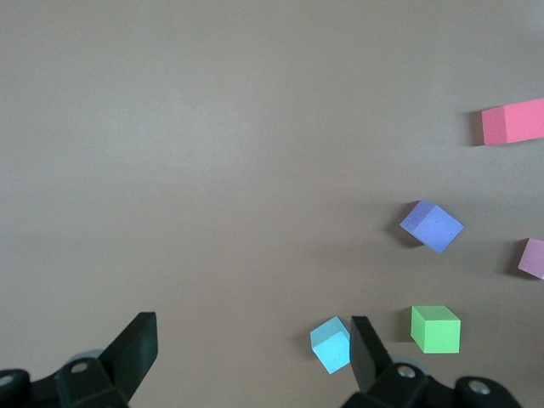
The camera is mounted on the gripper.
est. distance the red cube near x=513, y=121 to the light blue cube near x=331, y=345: 18.5 inches
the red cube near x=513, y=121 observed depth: 20.2 inches
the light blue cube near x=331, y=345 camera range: 22.4 inches
